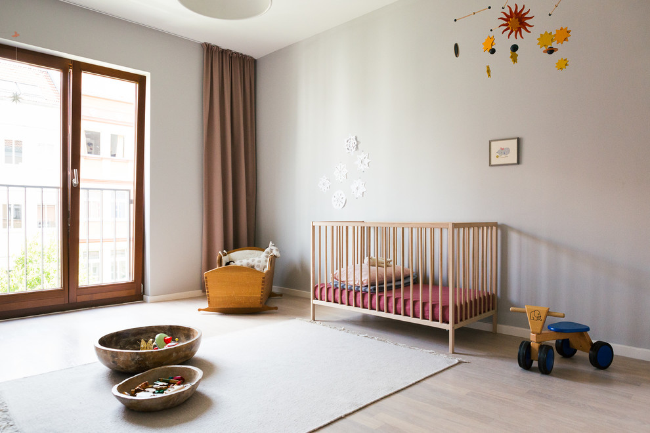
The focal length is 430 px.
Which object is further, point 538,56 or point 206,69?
point 206,69

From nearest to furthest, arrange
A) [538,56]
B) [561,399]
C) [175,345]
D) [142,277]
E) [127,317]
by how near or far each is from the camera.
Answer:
1. [561,399]
2. [175,345]
3. [538,56]
4. [127,317]
5. [142,277]

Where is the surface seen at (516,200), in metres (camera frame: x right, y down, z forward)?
(1.31, -0.11, 2.95)

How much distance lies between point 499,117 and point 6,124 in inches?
151

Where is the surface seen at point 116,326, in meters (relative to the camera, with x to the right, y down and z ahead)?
(-1.56, 0.82, 3.22)

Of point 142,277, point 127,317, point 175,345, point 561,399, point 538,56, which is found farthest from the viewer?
point 142,277

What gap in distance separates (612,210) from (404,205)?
57.2 inches

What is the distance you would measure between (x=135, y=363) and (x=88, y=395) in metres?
0.23

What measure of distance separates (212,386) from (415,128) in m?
2.45

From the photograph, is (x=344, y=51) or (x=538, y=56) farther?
(x=344, y=51)

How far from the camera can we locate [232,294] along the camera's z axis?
3.61 m

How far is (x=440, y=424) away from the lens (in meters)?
1.67

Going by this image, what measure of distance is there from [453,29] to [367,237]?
170 centimetres

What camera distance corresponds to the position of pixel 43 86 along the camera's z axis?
144 inches

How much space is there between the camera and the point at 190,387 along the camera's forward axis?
182 cm

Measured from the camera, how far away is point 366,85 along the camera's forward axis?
3857mm

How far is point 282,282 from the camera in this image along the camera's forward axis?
4.68m

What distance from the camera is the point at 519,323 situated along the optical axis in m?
2.93

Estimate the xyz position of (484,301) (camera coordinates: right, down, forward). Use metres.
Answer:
(1.07, 0.57, 2.89)

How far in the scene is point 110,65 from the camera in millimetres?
3939

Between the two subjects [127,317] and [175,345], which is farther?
[127,317]

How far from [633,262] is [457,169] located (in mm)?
1247

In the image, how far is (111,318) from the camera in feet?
11.4
